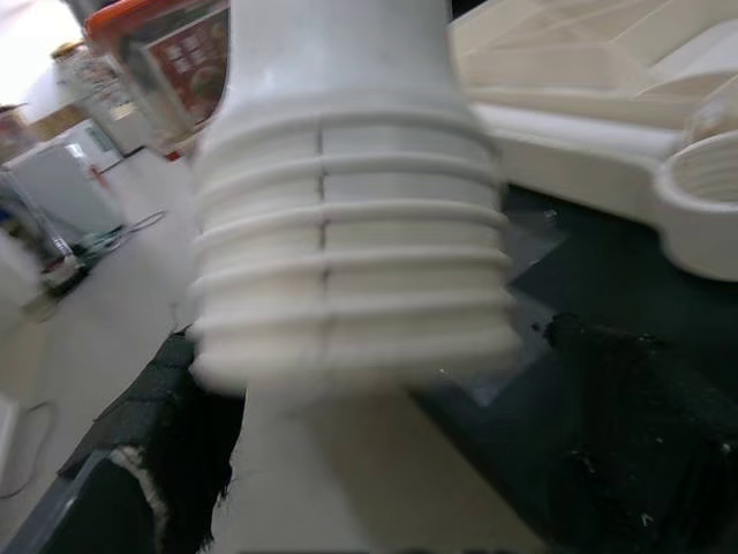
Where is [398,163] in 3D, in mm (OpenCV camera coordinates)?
(4, -16, 67)

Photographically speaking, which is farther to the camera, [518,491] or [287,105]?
[518,491]

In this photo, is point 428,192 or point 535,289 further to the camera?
point 535,289

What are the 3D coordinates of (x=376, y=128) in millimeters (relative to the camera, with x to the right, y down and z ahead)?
(1, -22, 70)

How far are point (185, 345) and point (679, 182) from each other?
0.633ft

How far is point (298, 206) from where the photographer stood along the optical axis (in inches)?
2.63

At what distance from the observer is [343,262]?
0.06 m

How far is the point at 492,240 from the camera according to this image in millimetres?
75

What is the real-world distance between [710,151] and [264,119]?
190 millimetres

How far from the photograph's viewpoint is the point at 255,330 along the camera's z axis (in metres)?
0.07

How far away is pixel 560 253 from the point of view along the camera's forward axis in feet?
0.76

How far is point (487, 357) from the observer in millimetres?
68

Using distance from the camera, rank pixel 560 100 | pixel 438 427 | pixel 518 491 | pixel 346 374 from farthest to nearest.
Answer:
pixel 560 100 → pixel 438 427 → pixel 518 491 → pixel 346 374

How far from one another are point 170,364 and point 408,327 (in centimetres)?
3.7

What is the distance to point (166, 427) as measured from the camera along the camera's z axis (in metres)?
0.06

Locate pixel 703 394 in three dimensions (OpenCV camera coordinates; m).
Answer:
(0.045, 0.016, 0.064)

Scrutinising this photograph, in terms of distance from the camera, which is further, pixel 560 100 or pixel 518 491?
pixel 560 100

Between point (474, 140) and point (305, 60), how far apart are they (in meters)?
0.03

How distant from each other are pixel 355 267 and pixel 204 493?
0.04 meters

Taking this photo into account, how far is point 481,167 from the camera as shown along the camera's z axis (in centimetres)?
7.5

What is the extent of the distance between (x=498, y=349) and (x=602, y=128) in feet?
0.75

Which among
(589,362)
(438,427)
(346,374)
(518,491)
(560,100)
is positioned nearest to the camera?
(346,374)

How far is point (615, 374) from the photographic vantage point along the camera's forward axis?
0.08 meters
